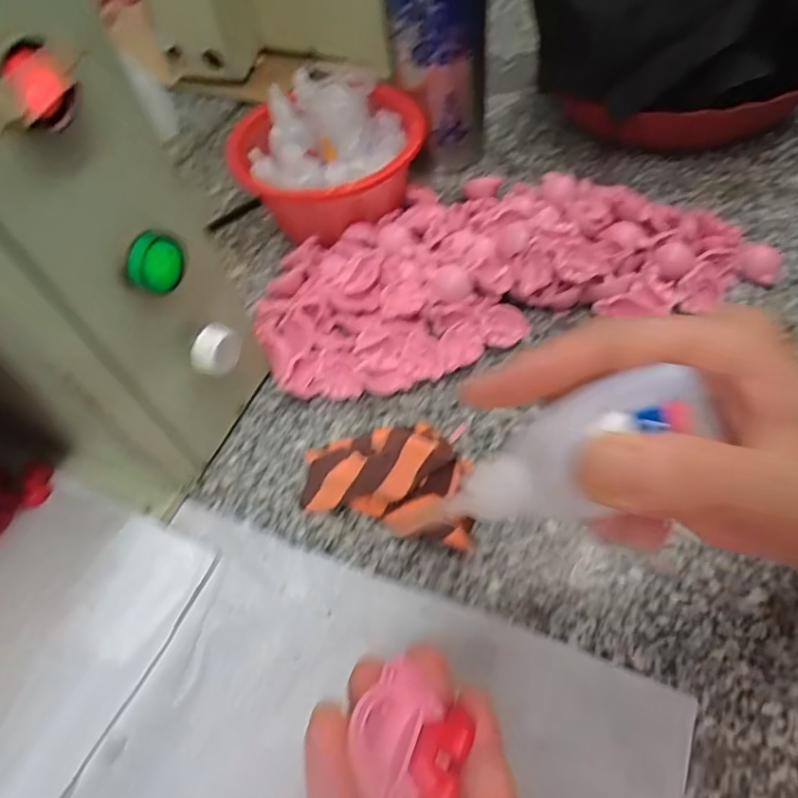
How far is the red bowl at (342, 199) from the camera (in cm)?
44.8
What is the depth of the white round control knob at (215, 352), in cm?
31.1
